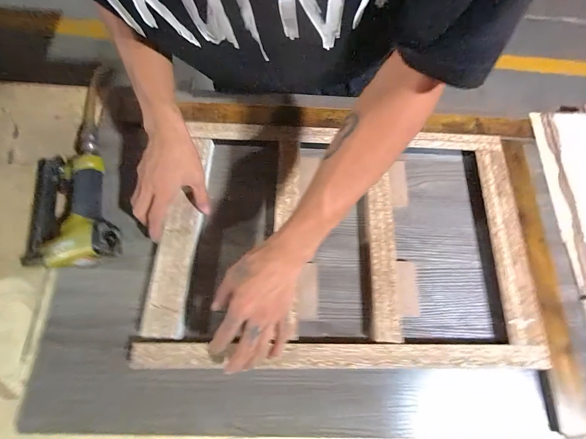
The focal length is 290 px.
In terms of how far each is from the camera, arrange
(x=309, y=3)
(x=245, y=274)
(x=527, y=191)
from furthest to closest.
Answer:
1. (x=527, y=191)
2. (x=245, y=274)
3. (x=309, y=3)

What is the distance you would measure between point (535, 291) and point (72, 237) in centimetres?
68.4

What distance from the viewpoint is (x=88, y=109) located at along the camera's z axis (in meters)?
0.546

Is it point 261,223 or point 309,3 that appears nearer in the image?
point 309,3

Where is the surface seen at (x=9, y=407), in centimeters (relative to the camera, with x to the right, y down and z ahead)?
(-38.4, 25.4, 39.9)

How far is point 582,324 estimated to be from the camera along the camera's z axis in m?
0.454

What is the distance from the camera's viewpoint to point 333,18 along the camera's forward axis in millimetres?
249

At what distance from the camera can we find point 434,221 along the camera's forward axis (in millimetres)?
494

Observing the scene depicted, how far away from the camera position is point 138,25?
1.074 feet

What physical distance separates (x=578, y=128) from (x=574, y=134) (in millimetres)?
18

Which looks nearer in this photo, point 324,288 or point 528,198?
point 324,288

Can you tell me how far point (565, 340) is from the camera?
426mm

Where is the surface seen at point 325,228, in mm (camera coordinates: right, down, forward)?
(38, 11, 341)

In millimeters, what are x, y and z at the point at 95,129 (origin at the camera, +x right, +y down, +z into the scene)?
(-346, -157, 517)

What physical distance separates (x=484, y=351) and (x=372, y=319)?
0.160 m

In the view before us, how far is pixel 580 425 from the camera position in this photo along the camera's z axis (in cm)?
39.4

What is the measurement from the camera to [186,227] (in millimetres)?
454

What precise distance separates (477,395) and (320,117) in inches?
22.22

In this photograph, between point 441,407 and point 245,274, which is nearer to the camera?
point 245,274

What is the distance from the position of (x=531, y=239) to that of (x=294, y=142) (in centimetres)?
42.2

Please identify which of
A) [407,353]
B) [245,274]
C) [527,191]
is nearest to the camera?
[245,274]

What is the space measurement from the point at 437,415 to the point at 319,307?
12.77 inches

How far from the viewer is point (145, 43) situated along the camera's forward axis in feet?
1.220
